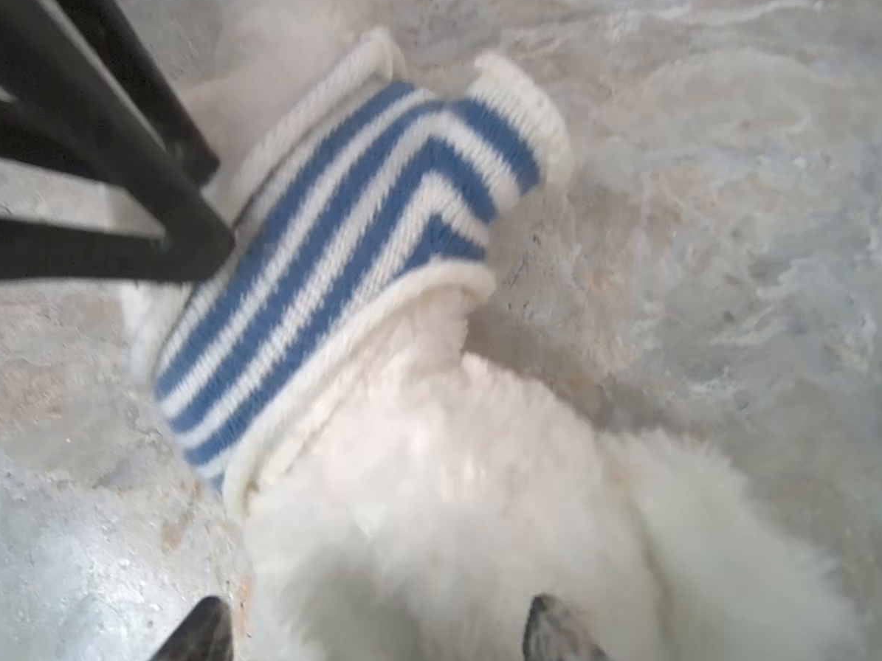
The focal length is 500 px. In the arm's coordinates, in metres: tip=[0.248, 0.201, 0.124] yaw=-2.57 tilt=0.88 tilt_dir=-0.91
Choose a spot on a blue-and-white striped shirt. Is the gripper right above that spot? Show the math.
Blue-and-white striped shirt: pixel (336, 232)
Spot straight below the gripper: (372, 617)
Gap right in the picture: about -0.007 m
Gap up in the picture: about 0.085 m
Picture right, in the arm's axes = (cos(yaw), sin(yaw)) = (cos(-2.57), sin(-2.57)) = (-0.841, -0.541)
Picture up, in the arm's axes = (-sin(yaw), cos(yaw)) = (0.541, -0.841)
Move = gap right * picture right + gap up * picture up = -0.007 * (-0.841, -0.541) + 0.085 * (0.541, -0.841) = (0.052, -0.068) m
New position = tip + move = (0.248, 0.201) + (0.052, -0.068) = (0.300, 0.133) m
Length of the move = sqrt(0.052^2 + (-0.068)^2) = 0.086 m
Lined up (within 0.02 m)? 0.086 >= 0.02, so no
